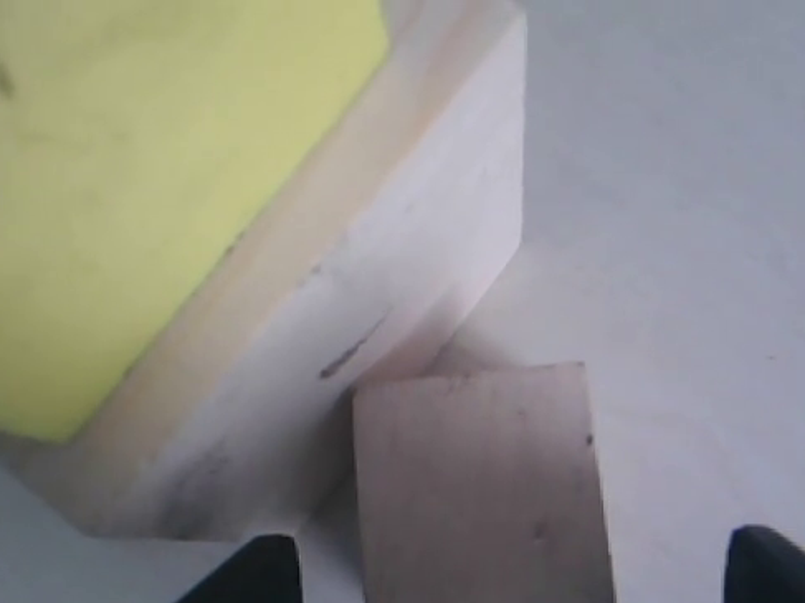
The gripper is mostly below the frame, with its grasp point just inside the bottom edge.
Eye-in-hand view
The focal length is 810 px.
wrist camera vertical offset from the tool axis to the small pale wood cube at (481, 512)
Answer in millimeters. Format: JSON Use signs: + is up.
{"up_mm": 8}
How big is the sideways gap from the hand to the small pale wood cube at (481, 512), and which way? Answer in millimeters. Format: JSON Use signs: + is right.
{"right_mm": -5}
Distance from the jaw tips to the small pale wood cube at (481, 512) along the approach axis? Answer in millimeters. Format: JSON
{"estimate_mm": 10}
